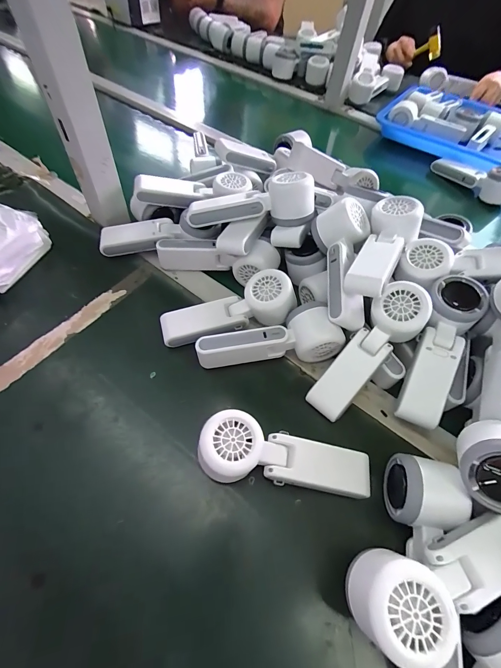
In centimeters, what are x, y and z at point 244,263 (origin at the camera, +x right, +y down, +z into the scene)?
(-0.8, -9.3, 41.7)

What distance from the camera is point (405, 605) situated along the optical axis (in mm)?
205

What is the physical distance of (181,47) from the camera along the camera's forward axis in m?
1.000

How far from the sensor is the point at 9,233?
1.287 feet

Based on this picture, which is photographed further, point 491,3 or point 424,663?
point 491,3

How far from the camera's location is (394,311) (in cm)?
33.2

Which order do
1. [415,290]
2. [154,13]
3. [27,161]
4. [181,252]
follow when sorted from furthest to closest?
1. [154,13]
2. [27,161]
3. [181,252]
4. [415,290]

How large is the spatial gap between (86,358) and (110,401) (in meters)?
0.062

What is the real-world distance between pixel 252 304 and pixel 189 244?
0.444 ft

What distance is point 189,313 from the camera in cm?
38.8

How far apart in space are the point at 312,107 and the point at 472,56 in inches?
24.55

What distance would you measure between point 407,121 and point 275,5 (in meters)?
0.891

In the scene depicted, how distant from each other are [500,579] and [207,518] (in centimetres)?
28.4

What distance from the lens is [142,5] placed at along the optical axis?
1.039m

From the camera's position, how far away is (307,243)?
1.401 ft

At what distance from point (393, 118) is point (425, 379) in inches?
26.16

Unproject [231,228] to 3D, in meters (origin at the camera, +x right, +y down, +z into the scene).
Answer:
(-0.025, -0.139, 0.417)

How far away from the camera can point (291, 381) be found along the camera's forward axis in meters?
0.376

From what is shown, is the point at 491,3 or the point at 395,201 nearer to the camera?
the point at 395,201

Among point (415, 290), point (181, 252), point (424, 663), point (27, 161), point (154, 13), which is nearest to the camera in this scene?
point (424, 663)

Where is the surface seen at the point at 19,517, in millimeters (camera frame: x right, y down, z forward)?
(-247, 196, 340)

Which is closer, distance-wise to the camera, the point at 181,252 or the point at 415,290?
the point at 415,290

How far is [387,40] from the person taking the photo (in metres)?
1.012
